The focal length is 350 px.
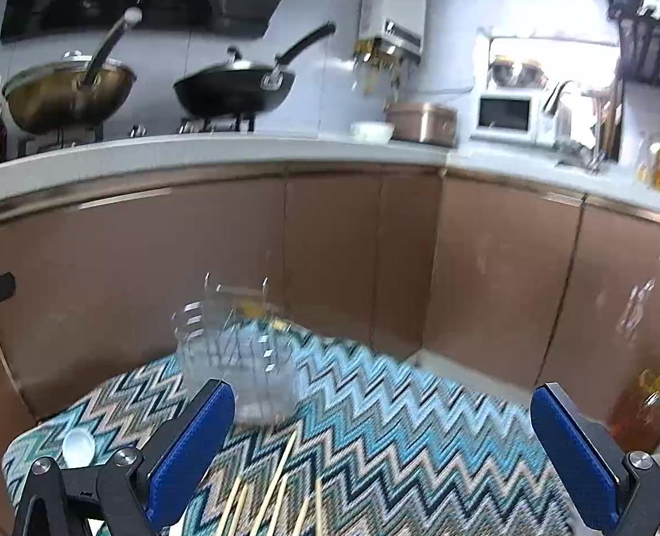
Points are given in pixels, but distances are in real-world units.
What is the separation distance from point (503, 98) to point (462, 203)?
0.717 m

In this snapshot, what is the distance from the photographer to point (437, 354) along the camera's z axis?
121.9 cm

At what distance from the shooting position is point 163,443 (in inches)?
3.07

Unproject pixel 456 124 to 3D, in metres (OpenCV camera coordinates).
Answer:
(0.586, -0.699, 1.496)

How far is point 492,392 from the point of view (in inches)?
42.05

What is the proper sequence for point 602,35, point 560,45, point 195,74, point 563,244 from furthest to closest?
point 560,45
point 602,35
point 563,244
point 195,74

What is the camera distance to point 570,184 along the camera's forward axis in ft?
2.481

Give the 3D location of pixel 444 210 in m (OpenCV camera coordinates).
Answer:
(0.367, -0.188, 1.073)

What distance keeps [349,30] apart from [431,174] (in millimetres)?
866

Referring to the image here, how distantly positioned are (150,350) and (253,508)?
1.146 feet

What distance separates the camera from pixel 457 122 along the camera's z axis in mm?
1493

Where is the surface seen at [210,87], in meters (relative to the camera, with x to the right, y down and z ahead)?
(-0.290, -0.412, 0.696)

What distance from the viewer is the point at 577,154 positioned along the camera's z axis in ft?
3.574

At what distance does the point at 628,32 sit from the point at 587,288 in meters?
0.800

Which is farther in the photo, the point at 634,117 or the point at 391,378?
the point at 634,117

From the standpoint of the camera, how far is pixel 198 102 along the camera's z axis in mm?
735

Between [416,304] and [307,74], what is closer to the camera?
[416,304]

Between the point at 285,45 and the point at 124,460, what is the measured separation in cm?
140.1

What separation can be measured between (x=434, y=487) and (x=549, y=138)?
55.23 inches

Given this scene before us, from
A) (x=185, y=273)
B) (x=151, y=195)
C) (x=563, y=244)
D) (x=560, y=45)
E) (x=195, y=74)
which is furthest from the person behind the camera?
(x=560, y=45)

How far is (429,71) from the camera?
1.521 meters

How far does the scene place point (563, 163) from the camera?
116.1 centimetres
